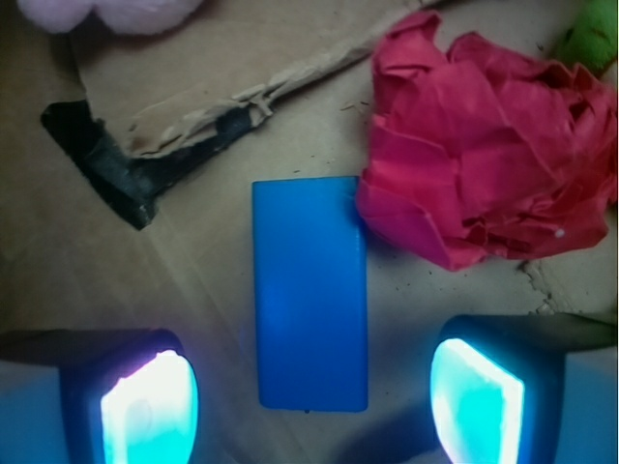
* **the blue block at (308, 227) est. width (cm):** 3
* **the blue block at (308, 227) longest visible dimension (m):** 0.06
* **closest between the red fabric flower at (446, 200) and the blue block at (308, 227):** red fabric flower
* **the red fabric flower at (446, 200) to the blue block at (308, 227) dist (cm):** 4
